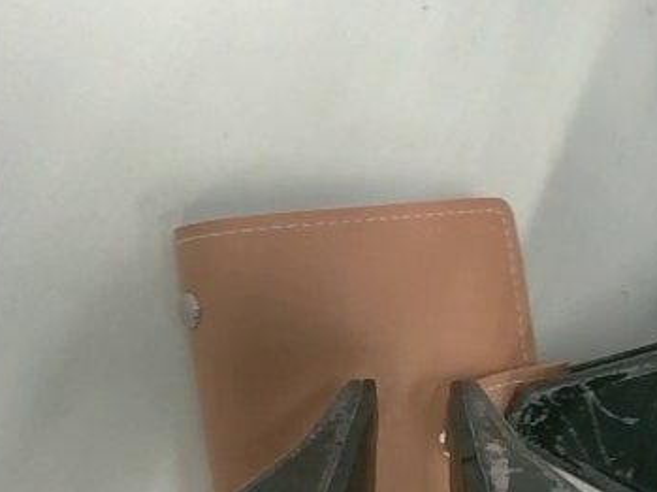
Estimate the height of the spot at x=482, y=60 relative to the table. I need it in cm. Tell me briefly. Its height is 0.0 cm.
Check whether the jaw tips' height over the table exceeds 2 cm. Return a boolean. True
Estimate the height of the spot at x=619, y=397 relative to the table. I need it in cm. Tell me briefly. It's 4.0 cm up.
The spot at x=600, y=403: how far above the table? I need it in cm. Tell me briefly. Its height is 3.7 cm.
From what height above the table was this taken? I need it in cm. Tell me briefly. It's 16.2 cm up.
